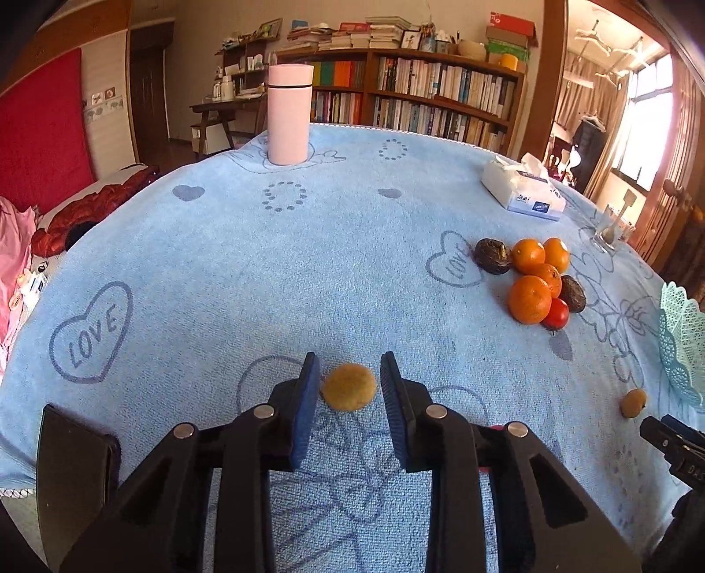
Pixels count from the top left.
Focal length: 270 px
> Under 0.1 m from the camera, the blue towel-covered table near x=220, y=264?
No
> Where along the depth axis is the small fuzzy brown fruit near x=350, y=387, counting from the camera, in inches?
5.1
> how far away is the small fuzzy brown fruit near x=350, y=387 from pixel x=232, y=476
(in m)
0.086
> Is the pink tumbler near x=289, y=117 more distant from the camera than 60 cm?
No
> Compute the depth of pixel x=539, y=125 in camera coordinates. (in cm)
93.0
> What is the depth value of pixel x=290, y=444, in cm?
6.4
